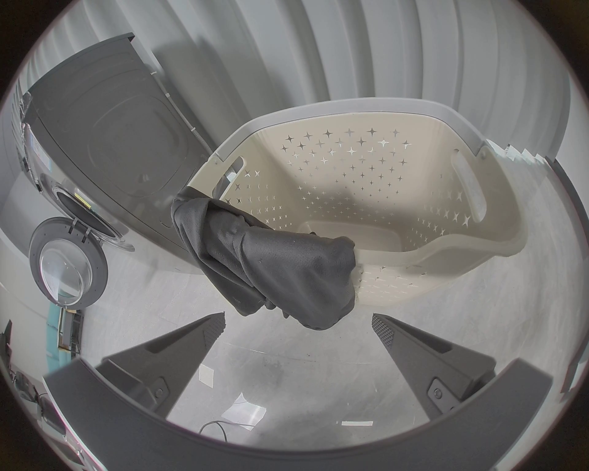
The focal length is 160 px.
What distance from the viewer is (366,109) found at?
0.680 feet

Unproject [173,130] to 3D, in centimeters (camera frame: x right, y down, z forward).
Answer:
(-38.5, -33.1, 36.8)

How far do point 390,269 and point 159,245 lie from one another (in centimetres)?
50.1

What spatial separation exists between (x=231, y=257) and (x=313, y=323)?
0.206 metres

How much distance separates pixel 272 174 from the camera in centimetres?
36.9

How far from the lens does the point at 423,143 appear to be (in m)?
0.200

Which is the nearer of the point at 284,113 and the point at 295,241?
the point at 295,241

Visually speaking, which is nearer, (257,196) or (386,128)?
(386,128)

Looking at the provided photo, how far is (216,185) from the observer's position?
25.7cm

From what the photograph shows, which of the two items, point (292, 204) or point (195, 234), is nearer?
point (195, 234)

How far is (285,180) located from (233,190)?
157 millimetres

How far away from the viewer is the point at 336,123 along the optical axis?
246 mm

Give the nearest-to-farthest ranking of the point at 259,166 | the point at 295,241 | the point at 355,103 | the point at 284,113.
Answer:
the point at 295,241 → the point at 355,103 → the point at 284,113 → the point at 259,166

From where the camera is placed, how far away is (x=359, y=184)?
0.346 m

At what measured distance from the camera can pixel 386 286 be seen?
188mm

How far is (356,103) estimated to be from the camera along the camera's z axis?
209 mm

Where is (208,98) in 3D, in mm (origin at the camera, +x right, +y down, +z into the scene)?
(-359, -565, 478)

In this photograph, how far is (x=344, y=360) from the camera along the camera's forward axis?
0.309 metres

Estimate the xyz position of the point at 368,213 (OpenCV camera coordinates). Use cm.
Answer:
(20.4, -6.0, 41.7)

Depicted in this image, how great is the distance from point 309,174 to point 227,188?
7.77 inches

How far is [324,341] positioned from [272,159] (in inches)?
18.08

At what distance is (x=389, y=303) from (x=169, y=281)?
2.924 feet

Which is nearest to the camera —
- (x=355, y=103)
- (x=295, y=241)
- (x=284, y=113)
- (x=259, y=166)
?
(x=295, y=241)
